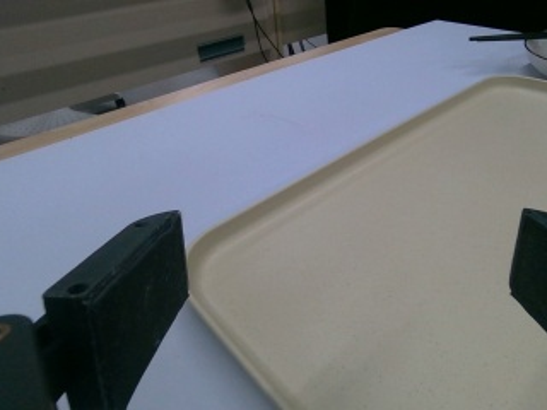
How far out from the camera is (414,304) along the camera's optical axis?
169 millimetres

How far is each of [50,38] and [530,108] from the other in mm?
1309

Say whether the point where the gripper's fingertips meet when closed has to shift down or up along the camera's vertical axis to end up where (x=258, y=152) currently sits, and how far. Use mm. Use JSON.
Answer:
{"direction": "up", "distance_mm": 50}

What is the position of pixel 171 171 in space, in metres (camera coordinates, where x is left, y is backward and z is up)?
(0.078, -0.296, 0.026)

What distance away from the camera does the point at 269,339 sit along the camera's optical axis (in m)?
0.17

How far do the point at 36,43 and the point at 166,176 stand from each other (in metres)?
1.16

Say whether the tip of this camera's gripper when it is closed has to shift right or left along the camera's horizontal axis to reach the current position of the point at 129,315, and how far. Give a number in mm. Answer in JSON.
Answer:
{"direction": "left", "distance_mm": 47}

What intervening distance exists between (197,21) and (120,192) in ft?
4.11

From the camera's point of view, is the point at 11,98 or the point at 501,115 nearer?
the point at 501,115

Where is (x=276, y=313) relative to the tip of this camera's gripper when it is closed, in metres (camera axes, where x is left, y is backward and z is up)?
(0.019, -0.064, -0.044)

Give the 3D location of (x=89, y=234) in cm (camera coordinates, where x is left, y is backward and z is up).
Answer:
(11.5, -24.5, -1.9)

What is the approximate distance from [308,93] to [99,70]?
3.662ft

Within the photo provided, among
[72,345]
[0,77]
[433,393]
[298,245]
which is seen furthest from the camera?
[0,77]

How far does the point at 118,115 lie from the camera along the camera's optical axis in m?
0.44

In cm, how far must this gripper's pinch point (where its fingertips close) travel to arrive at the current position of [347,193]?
13.6

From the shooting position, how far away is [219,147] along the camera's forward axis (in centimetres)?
32.0

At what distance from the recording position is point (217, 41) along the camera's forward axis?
4.640 ft

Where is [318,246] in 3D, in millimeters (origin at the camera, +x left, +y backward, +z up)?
(-26, -209, -24)

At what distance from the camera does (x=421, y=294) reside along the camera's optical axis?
17.3 cm

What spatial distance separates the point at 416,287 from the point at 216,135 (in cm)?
22.7

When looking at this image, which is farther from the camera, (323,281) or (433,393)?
(323,281)

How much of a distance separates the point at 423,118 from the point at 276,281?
0.670 ft

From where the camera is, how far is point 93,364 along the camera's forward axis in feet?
0.21

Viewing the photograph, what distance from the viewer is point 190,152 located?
0.32 m

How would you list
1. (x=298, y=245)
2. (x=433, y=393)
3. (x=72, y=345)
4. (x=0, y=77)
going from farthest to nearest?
(x=0, y=77), (x=298, y=245), (x=433, y=393), (x=72, y=345)

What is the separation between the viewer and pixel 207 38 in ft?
4.57

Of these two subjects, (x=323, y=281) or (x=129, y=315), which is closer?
(x=129, y=315)
